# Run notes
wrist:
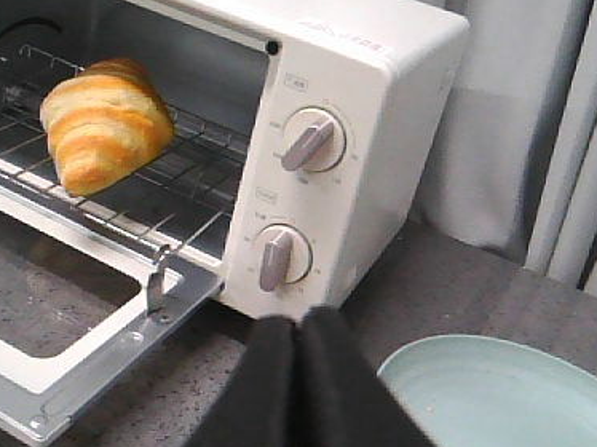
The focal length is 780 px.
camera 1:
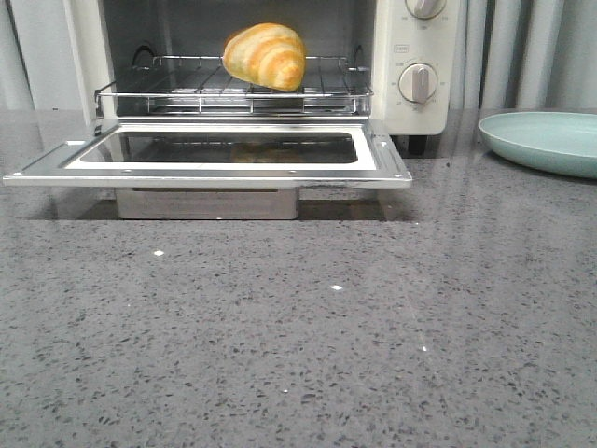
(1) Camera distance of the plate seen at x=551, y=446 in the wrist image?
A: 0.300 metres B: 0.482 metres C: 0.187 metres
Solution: B
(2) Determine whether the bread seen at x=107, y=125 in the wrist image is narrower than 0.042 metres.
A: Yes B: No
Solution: B
